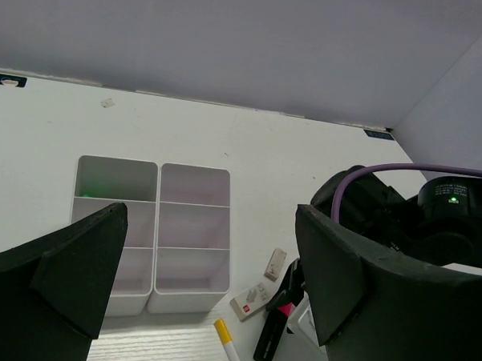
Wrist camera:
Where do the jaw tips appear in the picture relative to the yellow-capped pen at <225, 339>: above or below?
In the picture, the jaw tips are above the yellow-capped pen at <225, 339>.
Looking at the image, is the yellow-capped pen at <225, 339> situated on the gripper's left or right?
Right, as far as I can tell.
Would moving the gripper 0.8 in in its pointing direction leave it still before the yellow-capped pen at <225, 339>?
Nope
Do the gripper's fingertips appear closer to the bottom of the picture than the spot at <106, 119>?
Yep.
